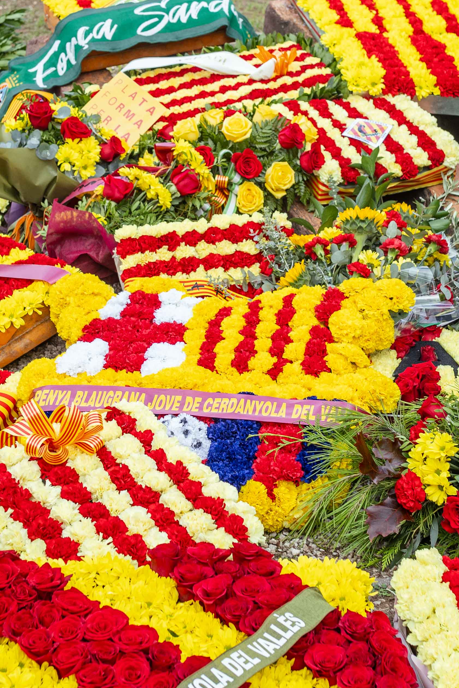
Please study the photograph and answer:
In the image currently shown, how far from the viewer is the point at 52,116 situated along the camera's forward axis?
16.0 ft

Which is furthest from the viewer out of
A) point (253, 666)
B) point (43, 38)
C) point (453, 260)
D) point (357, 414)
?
point (43, 38)

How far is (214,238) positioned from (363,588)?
1.77 m

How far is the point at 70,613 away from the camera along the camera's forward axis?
2.73 meters

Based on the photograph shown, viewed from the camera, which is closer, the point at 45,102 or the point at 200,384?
the point at 200,384

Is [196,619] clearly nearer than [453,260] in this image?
Yes

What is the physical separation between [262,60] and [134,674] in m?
3.41

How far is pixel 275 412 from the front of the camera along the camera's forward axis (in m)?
3.48

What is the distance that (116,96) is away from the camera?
16.6 feet

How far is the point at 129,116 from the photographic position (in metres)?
4.94

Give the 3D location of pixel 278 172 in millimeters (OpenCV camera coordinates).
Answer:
(172, -609, 4329)

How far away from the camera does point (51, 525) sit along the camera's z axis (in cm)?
315

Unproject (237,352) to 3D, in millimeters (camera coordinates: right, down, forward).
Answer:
(24, 24, 3723)

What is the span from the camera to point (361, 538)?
3209 millimetres

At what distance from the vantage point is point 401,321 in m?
3.83

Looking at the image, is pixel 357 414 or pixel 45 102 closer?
pixel 357 414

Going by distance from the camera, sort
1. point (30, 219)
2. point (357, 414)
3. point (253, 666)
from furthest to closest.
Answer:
point (30, 219) > point (357, 414) > point (253, 666)

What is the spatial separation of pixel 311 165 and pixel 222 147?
43cm

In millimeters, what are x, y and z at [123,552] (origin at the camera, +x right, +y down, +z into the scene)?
(-261, 509, 3076)

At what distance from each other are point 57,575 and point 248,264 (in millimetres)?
1665

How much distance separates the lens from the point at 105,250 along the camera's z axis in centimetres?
441

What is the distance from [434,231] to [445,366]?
2.69ft

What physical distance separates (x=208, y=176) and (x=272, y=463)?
5.03 ft
